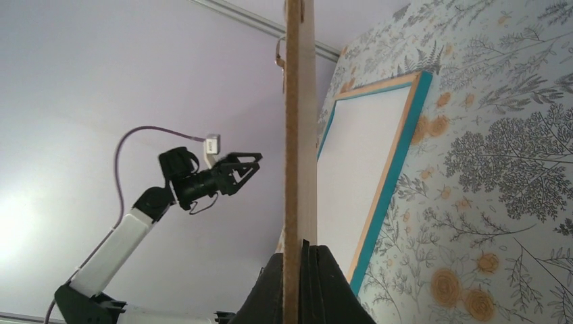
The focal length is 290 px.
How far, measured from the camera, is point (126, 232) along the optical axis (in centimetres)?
57.9

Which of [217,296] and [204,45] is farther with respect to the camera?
[217,296]

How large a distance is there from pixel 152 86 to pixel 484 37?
782mm

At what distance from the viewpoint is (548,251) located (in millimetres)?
229

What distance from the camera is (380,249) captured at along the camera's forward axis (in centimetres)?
42.5

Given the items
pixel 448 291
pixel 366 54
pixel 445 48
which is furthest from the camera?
pixel 366 54

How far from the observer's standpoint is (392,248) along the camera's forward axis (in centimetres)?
40.1

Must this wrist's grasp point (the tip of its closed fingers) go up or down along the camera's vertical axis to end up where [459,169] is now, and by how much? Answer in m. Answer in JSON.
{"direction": "up", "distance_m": 0.029}

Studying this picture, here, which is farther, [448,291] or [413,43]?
[413,43]

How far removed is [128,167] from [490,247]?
85.6 centimetres

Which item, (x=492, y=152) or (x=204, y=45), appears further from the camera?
(x=204, y=45)

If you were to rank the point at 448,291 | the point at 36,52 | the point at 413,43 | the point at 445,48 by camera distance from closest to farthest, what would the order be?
the point at 448,291
the point at 445,48
the point at 413,43
the point at 36,52

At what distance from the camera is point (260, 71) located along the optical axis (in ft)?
2.88

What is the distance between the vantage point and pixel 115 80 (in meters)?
0.79

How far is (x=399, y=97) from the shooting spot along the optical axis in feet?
1.63

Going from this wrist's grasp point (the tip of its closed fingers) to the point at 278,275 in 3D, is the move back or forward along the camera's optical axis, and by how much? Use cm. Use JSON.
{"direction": "back", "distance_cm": 2.4}

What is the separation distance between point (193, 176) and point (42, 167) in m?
0.47

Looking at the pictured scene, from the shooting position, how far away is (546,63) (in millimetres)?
275

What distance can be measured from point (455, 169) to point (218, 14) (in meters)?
0.77

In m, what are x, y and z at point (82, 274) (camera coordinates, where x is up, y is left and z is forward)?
(-0.210, 0.392, 0.549)

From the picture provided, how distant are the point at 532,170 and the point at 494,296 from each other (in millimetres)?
118

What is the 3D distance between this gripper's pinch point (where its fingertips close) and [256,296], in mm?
34

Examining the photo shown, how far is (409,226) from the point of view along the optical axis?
0.38m

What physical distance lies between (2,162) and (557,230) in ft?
3.60

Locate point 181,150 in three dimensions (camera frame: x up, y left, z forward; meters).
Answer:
(0.033, 0.244, 0.664)

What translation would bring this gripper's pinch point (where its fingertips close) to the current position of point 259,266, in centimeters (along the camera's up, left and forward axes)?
(-30.3, 9.6, 85.8)

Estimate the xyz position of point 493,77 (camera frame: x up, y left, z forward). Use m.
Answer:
(0.100, -0.235, 0.328)
